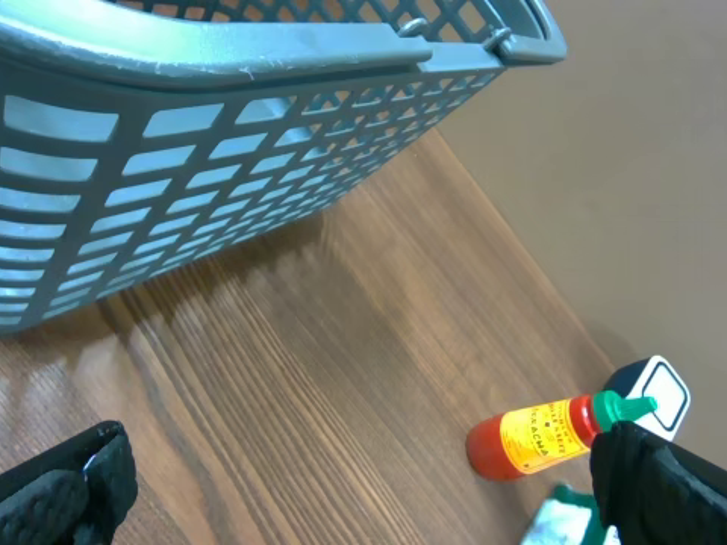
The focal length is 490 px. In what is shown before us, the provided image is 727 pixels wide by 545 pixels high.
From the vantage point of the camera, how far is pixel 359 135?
29.6 centimetres

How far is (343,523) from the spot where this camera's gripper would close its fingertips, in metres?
0.326

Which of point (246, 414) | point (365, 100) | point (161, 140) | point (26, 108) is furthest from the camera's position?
point (246, 414)

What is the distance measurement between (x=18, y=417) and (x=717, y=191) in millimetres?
773

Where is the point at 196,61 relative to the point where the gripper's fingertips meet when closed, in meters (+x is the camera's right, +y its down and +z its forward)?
(-0.038, -0.081, 0.015)

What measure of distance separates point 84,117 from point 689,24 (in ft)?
2.322

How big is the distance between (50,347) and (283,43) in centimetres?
27.7

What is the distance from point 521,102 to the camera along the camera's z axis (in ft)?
2.372

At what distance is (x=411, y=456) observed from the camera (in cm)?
45.0

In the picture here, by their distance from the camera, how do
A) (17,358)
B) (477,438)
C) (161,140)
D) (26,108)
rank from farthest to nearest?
(477,438)
(17,358)
(161,140)
(26,108)

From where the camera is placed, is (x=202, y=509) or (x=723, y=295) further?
(x=723, y=295)

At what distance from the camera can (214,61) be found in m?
0.114

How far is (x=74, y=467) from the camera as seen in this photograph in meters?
0.078

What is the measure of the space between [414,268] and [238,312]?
24.4cm

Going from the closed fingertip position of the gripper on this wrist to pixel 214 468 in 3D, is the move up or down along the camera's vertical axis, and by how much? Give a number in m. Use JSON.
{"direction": "down", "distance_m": 0.102}

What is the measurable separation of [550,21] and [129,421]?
418 millimetres

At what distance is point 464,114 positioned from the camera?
777mm

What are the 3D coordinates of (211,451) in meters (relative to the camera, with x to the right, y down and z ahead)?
(-0.106, 0.126, 0.345)

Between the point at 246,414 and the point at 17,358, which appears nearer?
the point at 17,358

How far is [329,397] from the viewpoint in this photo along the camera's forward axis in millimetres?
426

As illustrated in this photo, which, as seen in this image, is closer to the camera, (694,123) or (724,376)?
(694,123)

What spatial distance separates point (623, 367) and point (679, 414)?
0.401 feet

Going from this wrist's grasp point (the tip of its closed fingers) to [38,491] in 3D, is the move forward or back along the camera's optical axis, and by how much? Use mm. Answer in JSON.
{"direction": "back", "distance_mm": 26}

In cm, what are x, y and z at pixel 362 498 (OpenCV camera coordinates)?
(0.0, 18.5, 39.9)

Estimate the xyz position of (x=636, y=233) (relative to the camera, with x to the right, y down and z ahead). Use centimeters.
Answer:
(39.8, -5.6, 70.4)

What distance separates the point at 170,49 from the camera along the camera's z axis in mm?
107

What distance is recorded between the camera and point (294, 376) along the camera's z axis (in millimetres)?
415
